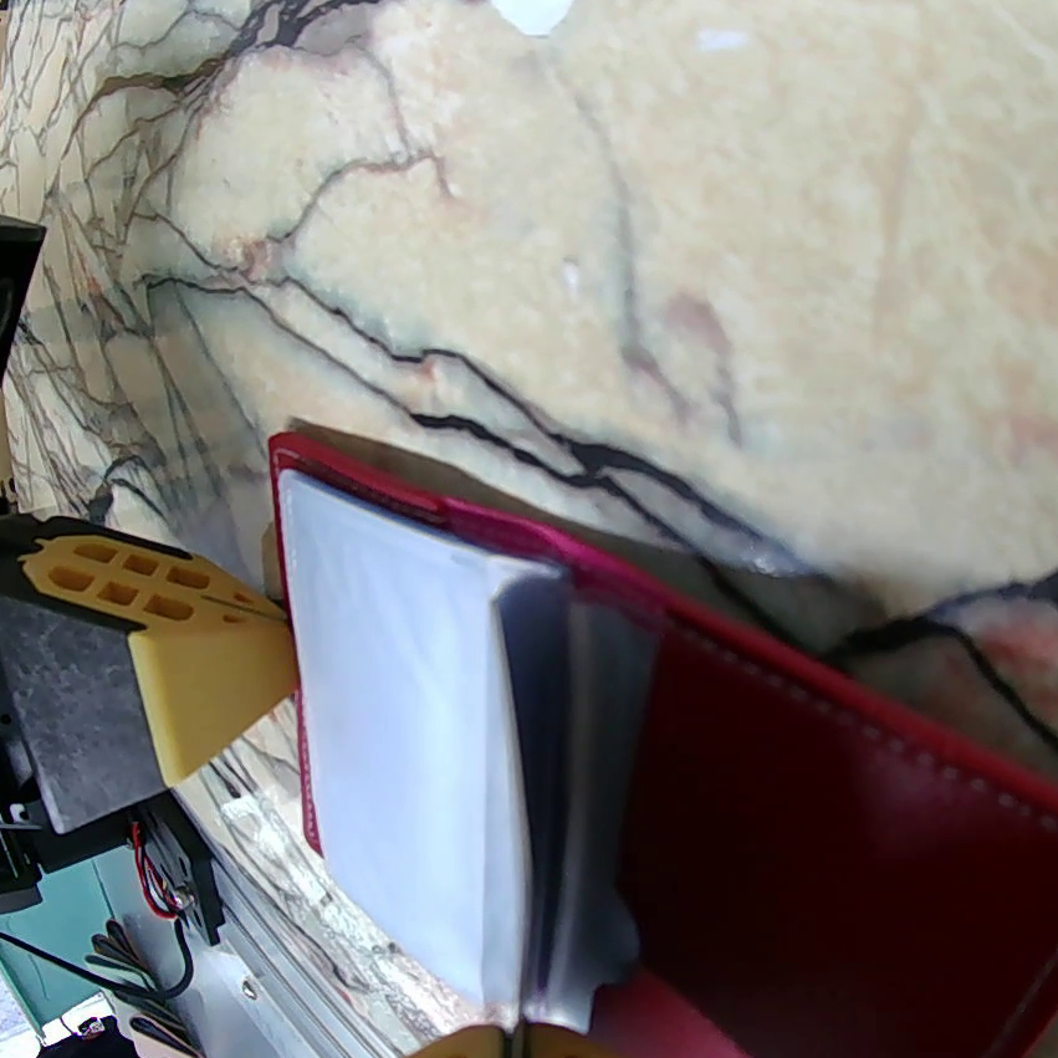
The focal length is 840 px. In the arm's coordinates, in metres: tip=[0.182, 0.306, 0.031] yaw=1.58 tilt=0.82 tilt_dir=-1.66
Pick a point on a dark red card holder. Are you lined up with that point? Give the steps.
Dark red card holder: pixel (865, 903)
Where the gripper would land if lowered straight down: (669, 898)
Offset right in the image ~ 0.026 m
Offset up in the image ~ 0.015 m
Image right, in the arm's axes = (cos(yaw), sin(yaw)) = (cos(1.58), sin(1.58)) = (-0.009, 1.000)
Image up, in the arm's axes = (-sin(yaw), cos(yaw)) = (-1.000, -0.009)
Move = offset right * image right + offset up * image up = 0.026 * (-0.009, 1.000) + 0.015 * (-1.000, -0.009) = (-0.015, 0.026) m
Target = tip + move = (0.182, 0.306) + (-0.015, 0.026) = (0.167, 0.332) m
Length of the move = sqrt((-0.015)**2 + 0.026**2) = 0.030 m
Lined up (within 0.02 m)? 0.030 >= 0.02, so no
